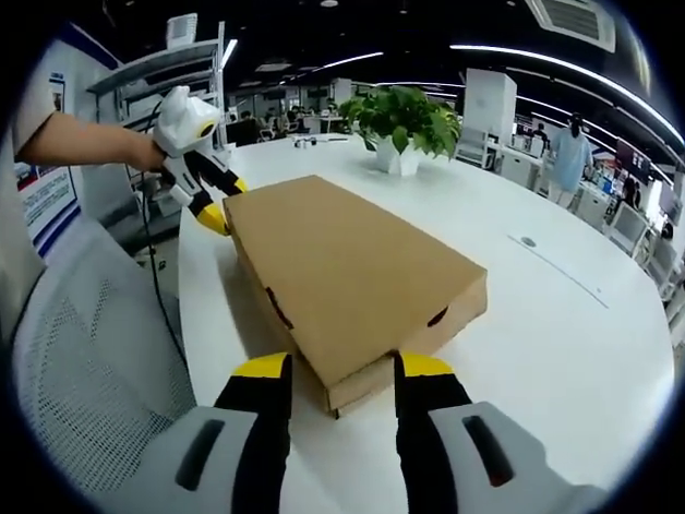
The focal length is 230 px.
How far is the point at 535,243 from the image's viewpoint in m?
0.370

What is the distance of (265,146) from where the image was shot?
4.075 feet

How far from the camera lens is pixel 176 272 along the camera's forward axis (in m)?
1.452

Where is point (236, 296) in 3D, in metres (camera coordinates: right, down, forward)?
(-0.134, 0.050, 0.267)

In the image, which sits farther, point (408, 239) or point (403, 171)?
point (403, 171)

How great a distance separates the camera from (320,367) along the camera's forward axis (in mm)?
104

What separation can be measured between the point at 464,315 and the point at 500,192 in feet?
2.308

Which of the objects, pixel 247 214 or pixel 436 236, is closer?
pixel 247 214

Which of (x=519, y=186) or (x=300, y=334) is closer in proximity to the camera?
(x=300, y=334)

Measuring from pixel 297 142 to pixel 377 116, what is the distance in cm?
69.1

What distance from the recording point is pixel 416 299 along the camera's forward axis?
137 millimetres

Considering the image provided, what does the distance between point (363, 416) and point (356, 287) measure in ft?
0.370

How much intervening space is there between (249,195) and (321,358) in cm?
24.4

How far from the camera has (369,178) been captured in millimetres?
646

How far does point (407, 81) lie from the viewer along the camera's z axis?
481.9 cm

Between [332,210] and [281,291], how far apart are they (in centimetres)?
11.7

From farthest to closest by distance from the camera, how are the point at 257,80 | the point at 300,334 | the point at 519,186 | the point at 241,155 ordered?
1. the point at 257,80
2. the point at 241,155
3. the point at 519,186
4. the point at 300,334

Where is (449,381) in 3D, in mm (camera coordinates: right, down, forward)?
(44, 52, 78)

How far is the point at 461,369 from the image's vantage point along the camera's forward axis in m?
0.183

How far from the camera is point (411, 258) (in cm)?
17.0

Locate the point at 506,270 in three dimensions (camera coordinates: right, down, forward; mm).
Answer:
(267, 22, 305)

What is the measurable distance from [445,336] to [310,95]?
725.8 centimetres

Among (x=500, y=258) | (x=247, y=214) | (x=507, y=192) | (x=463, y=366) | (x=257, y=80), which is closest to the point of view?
(x=463, y=366)
